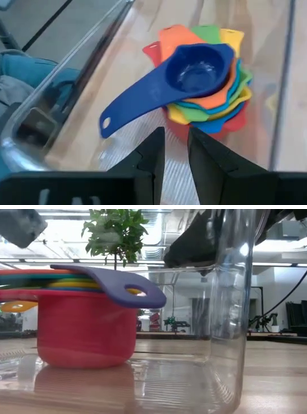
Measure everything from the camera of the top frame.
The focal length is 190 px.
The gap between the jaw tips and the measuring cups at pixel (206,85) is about 0.058 m.
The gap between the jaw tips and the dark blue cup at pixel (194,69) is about 0.073 m.
